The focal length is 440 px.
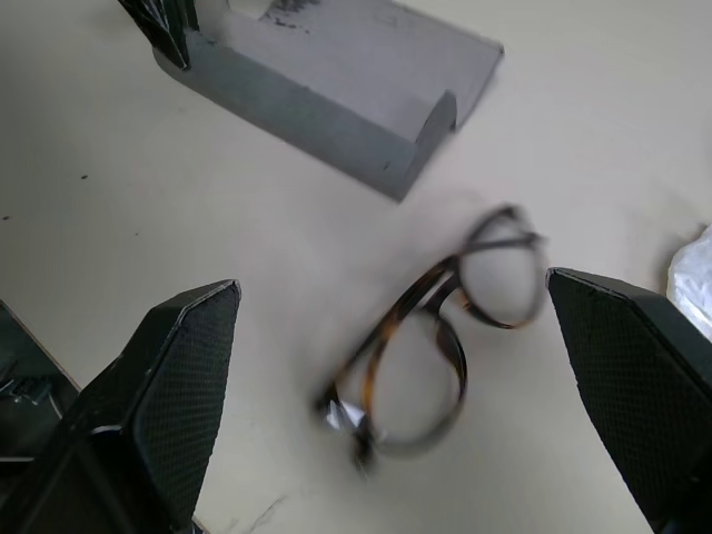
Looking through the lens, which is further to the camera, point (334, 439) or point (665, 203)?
point (665, 203)

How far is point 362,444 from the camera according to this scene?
15.6 centimetres

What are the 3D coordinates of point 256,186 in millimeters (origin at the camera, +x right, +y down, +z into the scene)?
(-44, -39, 210)

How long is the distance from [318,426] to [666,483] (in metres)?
0.113

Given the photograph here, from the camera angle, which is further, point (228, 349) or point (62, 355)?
point (62, 355)

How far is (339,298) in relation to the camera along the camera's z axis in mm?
184

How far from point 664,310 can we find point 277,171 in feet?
0.581

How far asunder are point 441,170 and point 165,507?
0.194m

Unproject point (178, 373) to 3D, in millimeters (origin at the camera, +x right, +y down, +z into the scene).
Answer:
(-27, 17, 69)

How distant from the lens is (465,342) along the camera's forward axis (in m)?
0.178

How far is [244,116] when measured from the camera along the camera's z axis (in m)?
0.229

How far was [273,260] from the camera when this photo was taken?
190 millimetres

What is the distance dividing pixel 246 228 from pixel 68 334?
0.082 metres

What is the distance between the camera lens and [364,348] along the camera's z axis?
174 mm

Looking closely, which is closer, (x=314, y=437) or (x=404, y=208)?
(x=314, y=437)

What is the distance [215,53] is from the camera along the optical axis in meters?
0.214

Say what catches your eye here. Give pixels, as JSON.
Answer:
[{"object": "glasses", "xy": [428, 335]}]

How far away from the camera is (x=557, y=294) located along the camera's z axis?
98 mm
